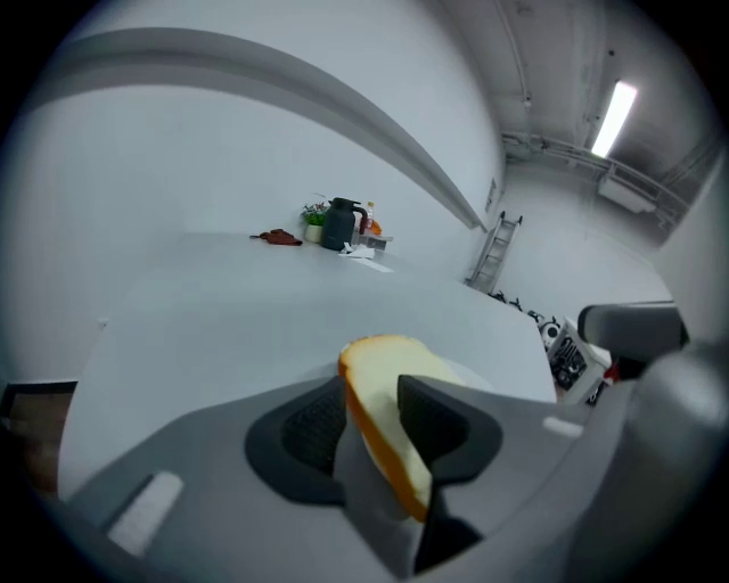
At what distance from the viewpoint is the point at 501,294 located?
2559 millimetres

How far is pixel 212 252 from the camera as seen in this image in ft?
1.15

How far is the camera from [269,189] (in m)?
0.60

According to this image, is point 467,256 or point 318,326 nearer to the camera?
point 318,326

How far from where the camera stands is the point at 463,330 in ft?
0.96

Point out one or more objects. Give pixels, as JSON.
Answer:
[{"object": "bread", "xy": [382, 383]}]

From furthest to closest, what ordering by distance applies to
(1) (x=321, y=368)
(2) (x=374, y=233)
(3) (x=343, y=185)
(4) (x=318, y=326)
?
(2) (x=374, y=233), (3) (x=343, y=185), (4) (x=318, y=326), (1) (x=321, y=368)

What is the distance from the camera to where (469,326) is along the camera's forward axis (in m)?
0.32

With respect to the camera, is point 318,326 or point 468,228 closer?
point 318,326

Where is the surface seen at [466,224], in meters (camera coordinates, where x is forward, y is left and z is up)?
(2.175, -1.427, 0.957)

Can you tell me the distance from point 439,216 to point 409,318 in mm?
1674

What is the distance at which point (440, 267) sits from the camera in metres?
2.08

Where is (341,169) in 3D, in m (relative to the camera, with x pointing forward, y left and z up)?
(0.769, 0.132, 0.630)

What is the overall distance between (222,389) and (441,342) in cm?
26.8

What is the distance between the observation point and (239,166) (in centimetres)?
48.6

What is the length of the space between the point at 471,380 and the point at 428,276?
567 mm

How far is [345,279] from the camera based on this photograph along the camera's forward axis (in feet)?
1.32

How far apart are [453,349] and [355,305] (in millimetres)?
171
